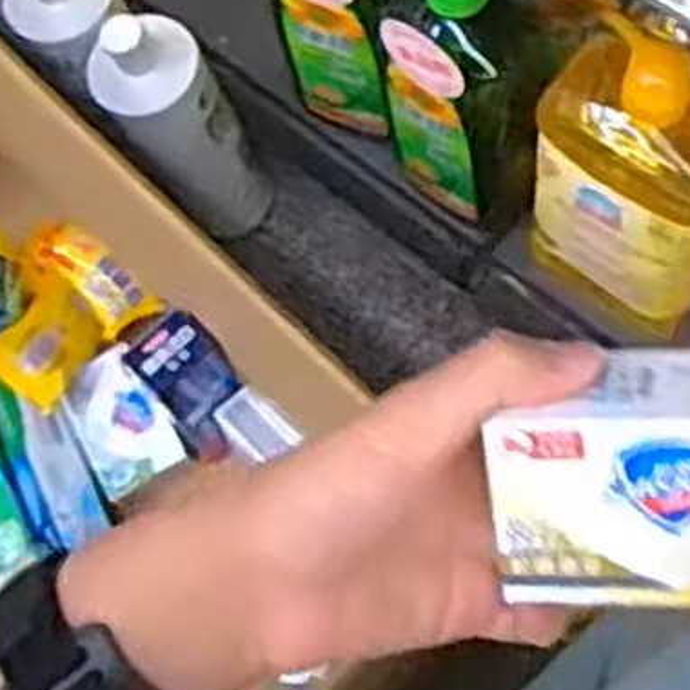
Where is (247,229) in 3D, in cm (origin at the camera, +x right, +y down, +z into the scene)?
(-7.8, -9.5, 105.8)

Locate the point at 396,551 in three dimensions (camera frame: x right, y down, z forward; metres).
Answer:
(0.015, 0.056, 0.372)

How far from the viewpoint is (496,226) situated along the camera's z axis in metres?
0.885

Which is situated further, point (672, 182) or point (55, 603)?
point (672, 182)

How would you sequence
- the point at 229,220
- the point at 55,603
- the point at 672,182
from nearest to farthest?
1. the point at 55,603
2. the point at 672,182
3. the point at 229,220

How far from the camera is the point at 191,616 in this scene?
36.0 centimetres

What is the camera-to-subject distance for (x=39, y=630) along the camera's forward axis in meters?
0.368

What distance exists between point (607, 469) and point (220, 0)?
75.1cm

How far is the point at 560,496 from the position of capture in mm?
348

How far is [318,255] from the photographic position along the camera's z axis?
106.5cm

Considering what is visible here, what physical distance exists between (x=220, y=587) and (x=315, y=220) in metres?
0.717

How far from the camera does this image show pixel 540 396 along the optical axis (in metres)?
0.344

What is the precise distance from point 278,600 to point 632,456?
10.2 cm

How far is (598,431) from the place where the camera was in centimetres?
33.8

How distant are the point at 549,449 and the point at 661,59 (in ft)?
1.162

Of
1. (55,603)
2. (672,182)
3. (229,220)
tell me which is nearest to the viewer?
(55,603)

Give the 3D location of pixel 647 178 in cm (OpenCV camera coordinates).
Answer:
(16.7, -9.1, 69.5)

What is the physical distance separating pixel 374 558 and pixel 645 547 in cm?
7.4

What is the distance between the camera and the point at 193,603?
36.0 centimetres

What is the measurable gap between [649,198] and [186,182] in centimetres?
44.2

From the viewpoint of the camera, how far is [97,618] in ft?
1.205
